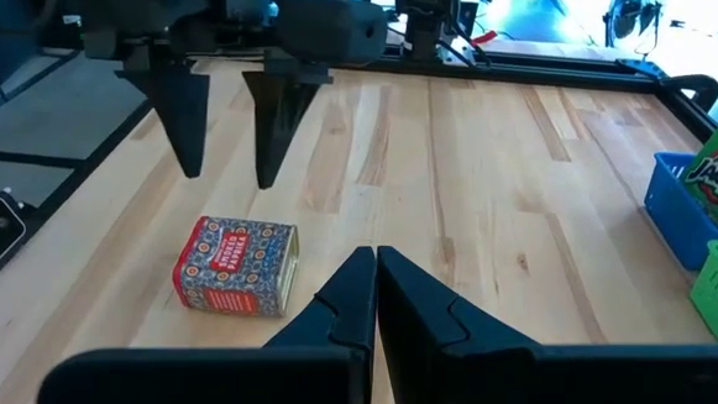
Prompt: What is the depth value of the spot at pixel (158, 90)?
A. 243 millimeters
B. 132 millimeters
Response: A

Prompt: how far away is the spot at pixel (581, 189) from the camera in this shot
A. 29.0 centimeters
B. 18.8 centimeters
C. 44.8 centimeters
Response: C

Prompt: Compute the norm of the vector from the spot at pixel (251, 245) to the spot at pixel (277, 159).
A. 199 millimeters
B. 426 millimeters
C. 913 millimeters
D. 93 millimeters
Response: D

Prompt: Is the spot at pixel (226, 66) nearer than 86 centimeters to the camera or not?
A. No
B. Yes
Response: B

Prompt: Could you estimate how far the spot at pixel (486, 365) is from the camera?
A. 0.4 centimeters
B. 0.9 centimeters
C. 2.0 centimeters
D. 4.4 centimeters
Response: D

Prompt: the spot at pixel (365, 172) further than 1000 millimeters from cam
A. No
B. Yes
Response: A

